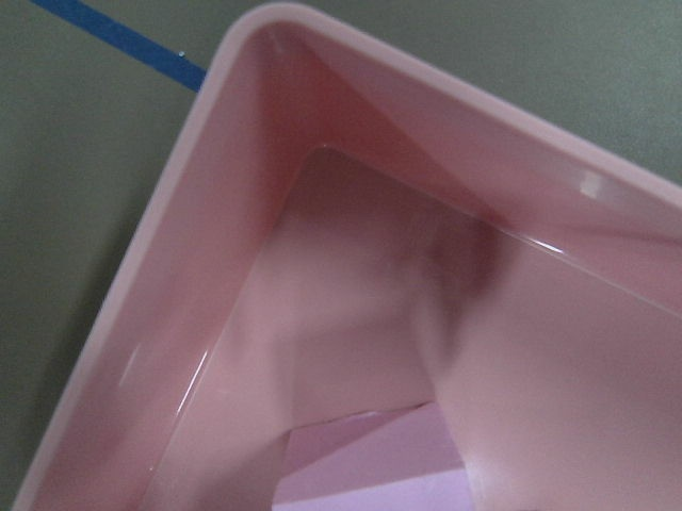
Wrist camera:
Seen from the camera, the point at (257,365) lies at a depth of 21.5 cm.
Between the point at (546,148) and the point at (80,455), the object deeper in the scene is the point at (80,455).
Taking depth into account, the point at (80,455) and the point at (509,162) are 13.9 cm apart.
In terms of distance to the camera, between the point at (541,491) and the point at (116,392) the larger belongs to the point at (541,491).
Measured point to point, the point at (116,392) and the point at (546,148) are 12.8 cm apart.
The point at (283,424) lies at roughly 21.5 cm from the camera.
